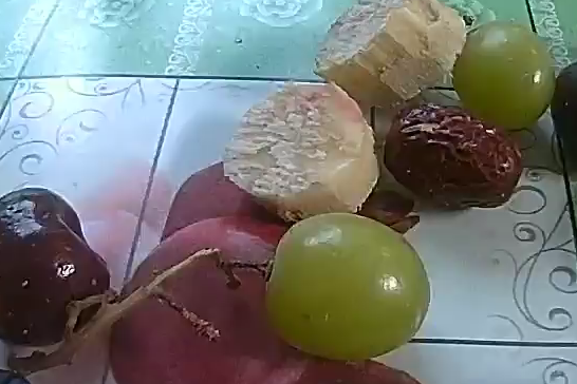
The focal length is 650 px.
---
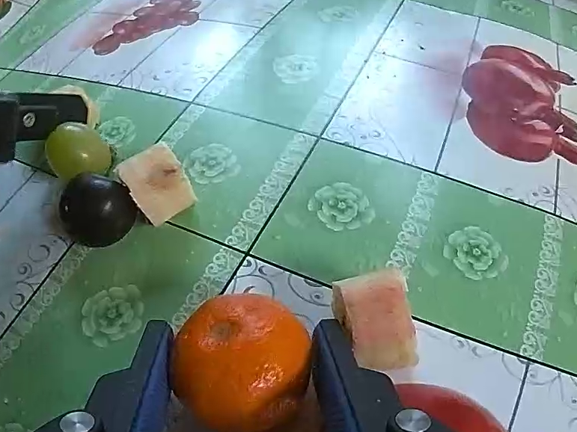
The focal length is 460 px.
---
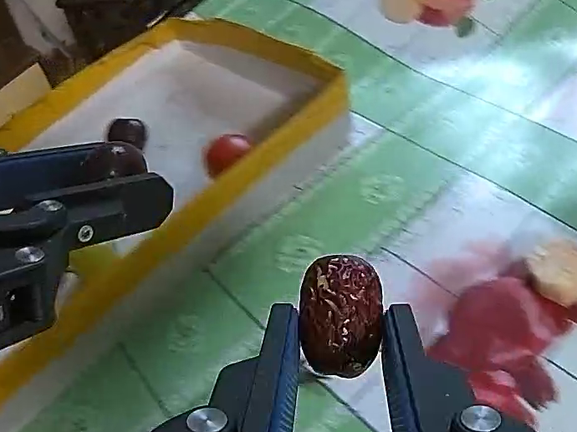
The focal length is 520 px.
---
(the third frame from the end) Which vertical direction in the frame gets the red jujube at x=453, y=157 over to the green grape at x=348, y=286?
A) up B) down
B
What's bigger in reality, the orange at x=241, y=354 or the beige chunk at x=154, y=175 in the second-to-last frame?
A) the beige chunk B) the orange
B
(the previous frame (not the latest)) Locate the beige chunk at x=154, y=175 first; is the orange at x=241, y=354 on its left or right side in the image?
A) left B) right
B
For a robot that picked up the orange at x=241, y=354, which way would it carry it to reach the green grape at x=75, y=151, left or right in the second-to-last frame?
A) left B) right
A
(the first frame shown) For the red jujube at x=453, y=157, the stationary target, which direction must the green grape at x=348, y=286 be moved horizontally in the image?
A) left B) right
B
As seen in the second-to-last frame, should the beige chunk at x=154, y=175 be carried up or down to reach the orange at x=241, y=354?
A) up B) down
B
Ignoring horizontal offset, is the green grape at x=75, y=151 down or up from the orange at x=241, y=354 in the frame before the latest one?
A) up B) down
A
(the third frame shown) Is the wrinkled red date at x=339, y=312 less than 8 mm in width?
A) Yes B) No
B
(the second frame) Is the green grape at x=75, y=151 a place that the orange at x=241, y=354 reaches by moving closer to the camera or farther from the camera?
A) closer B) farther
B
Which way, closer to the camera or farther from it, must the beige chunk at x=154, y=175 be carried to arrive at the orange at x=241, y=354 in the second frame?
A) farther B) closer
B
